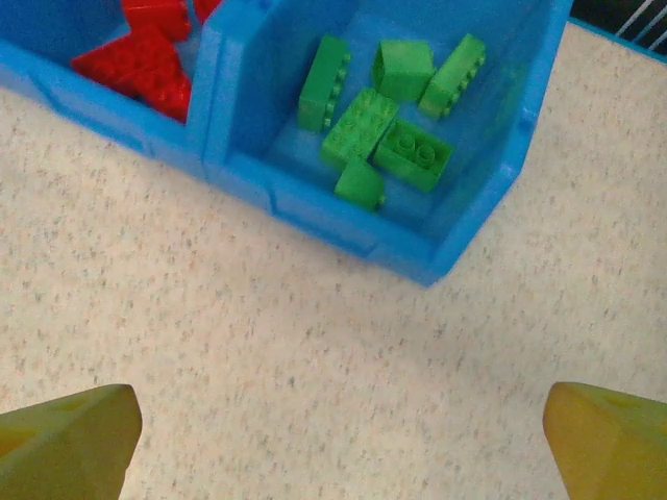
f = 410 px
### Quick one: the green brick located at x=355, y=135 narrower than 0.017 m? True or false?
False

### Would the robot find the green lego located at x=323, y=88 too wide for its fingers, which open to 0.06 m? True or false?
False

